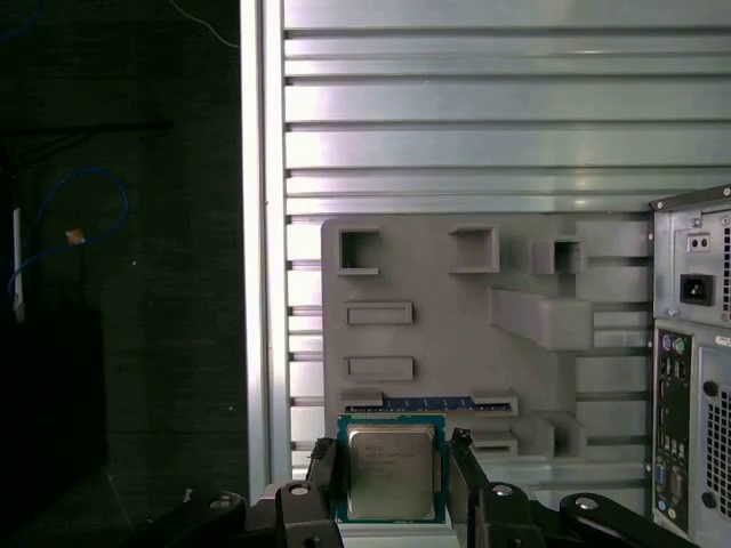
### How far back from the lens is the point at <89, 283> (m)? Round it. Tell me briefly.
1.3 metres.

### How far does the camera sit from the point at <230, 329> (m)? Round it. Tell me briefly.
I'd say 1.3 metres.

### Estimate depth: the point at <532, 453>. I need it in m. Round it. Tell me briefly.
The camera is 0.4 metres from the point at <532, 453>.

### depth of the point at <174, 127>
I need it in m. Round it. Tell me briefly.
Approximately 1.2 metres.

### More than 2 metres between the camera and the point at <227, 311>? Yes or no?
no

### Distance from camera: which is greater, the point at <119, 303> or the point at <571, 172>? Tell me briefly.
The point at <119, 303> lies farther out.

